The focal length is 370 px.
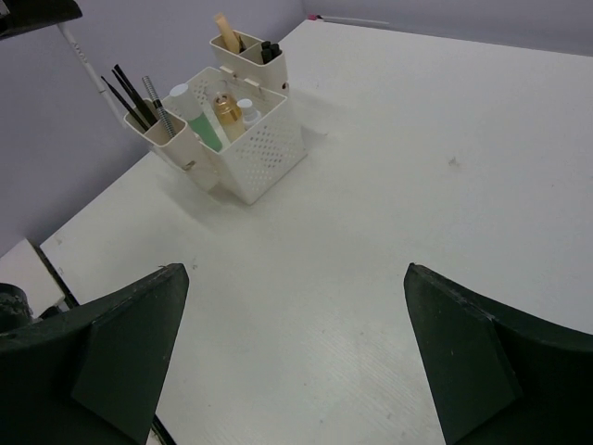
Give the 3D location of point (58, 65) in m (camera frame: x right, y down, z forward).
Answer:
(-0.352, -0.234, 0.541)

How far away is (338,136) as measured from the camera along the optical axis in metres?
0.544

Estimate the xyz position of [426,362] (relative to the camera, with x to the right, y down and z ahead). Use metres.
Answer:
(0.045, 0.048, 0.122)

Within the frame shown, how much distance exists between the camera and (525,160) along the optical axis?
0.425 metres

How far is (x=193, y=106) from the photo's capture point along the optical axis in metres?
0.532

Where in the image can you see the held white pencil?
(82, 58)

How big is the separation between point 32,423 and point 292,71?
0.704 m

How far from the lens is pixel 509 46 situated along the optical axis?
55.6 centimetres

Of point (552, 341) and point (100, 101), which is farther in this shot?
point (100, 101)

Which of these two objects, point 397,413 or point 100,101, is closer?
point 397,413

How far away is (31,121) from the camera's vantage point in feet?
1.795

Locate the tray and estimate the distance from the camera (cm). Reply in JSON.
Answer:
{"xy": [264, 153], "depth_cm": 48.1}

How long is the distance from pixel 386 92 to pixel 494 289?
1.164 ft

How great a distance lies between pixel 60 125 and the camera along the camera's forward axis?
57.6cm

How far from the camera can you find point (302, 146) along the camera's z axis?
1.720 ft

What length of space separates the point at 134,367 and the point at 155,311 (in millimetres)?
19

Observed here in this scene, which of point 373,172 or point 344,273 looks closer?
point 344,273

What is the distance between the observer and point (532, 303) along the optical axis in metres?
0.331

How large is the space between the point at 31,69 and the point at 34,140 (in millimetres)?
104
